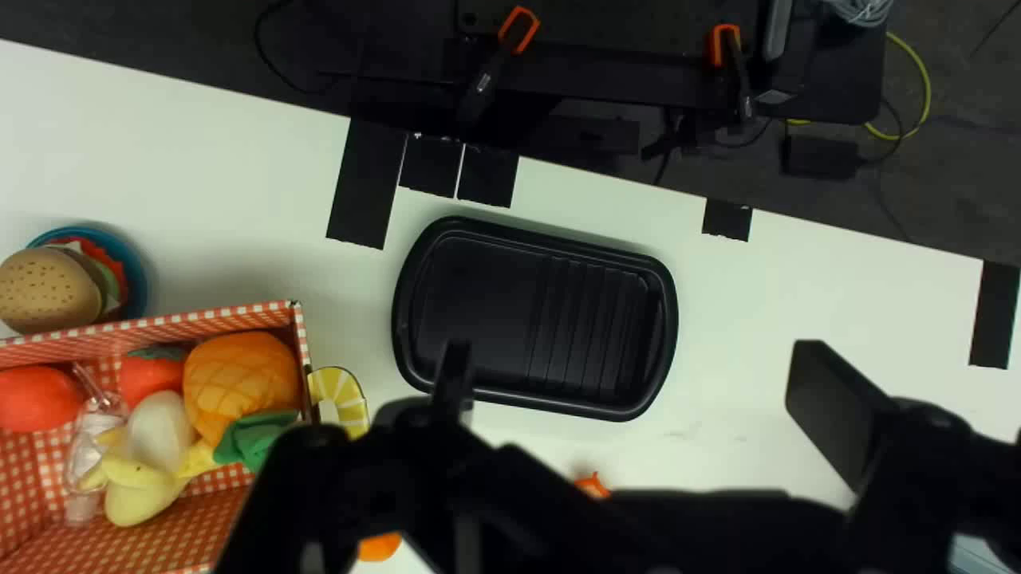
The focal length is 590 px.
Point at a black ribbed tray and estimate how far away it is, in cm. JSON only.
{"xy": [535, 319], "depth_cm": 52.7}
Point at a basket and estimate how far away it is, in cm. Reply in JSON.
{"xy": [163, 327], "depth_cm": 39.4}
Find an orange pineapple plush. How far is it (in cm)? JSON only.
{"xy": [239, 382], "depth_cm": 40.4}
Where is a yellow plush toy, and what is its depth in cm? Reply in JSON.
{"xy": [142, 497], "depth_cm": 42.3}
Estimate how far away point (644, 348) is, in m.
0.54
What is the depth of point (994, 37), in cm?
142.5
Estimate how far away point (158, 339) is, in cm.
43.6
